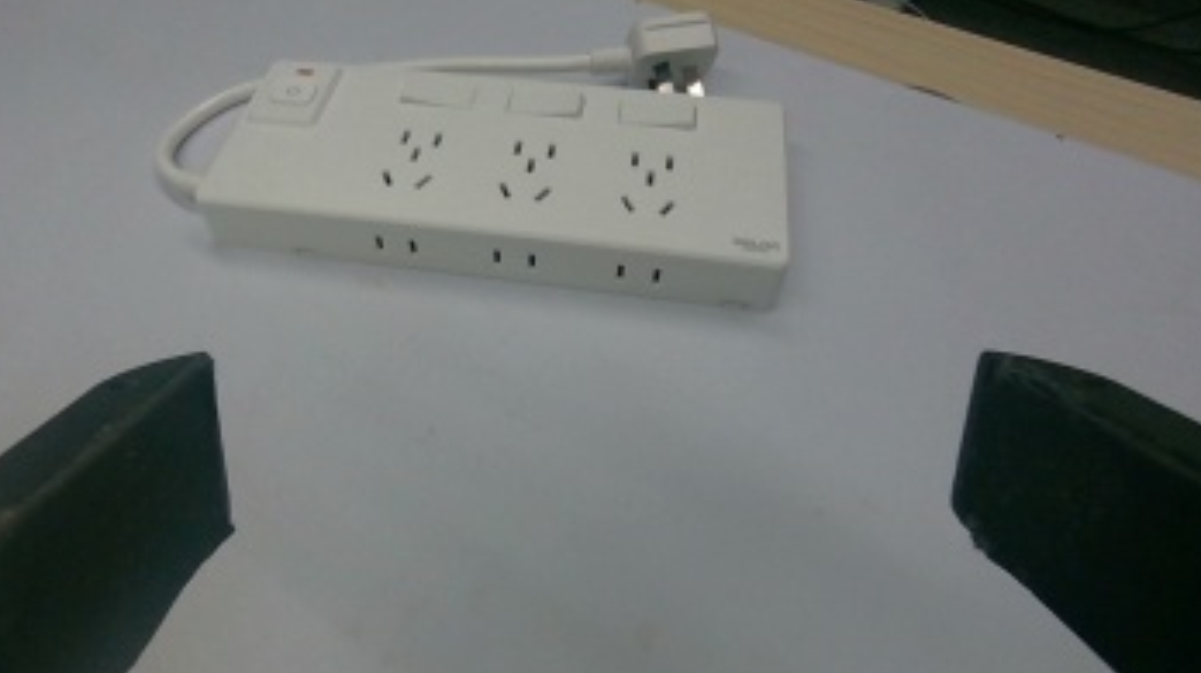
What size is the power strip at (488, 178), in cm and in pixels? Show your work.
True size ≈ 20.9 cm
Endpoints: (222, 153), (785, 207)
Size in the image = √((785 − 222)² + (207 − 153)²) = 566 px
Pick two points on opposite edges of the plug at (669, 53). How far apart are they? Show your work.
True size ≈ 3.6 cm
Endpoints: (633, 53), (716, 53)
Size in the image = 716 − 633 = 83 px
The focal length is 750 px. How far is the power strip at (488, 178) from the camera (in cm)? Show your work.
Depth = focal length × true size / size in the image = 750 × 20.9 / 566 = 27.7 cm
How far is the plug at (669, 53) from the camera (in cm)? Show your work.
Depth = focal length × true size / size in the image = 750 × 3.6 / 83 = 32.5 cm
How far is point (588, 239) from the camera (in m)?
0.254
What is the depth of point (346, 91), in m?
0.305
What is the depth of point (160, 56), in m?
0.366
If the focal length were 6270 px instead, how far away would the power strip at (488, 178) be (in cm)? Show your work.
Depth = focal length × true size / size in the image = 6270 × 20.9 / 566 = 231.5 cm
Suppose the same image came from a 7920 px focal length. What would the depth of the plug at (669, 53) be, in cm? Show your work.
Depth = focal length × true size / size in the image = 7920 × 3.6 / 83 = 343.5 cm
